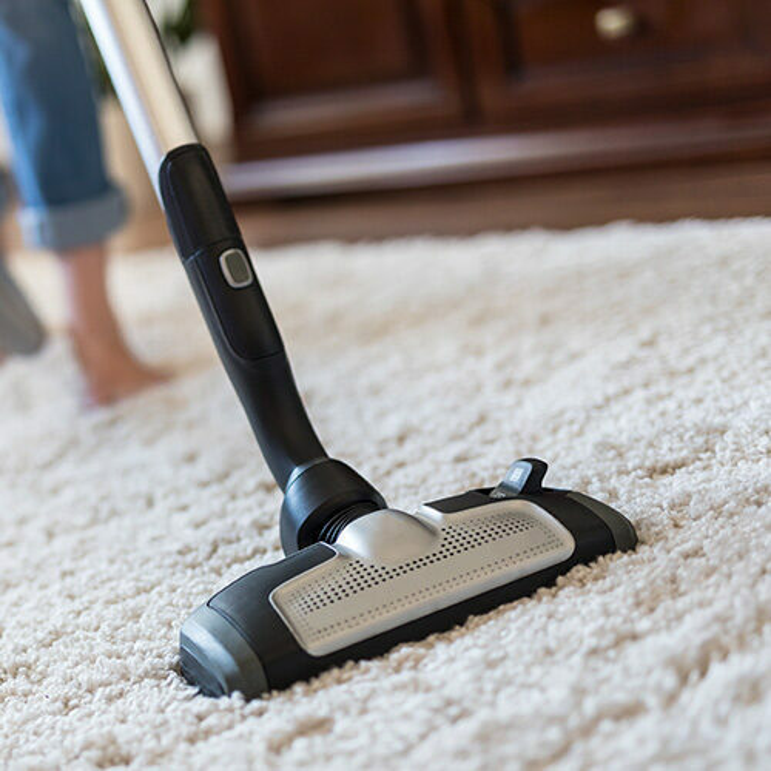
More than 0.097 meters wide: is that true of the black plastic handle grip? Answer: no
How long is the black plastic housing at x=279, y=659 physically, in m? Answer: around 0.266 meters
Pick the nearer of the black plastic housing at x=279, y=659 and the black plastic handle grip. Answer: the black plastic housing
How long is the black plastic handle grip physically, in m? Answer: around 0.221 meters
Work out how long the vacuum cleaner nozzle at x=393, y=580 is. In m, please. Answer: around 0.262 meters
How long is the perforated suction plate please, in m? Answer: around 0.170 meters
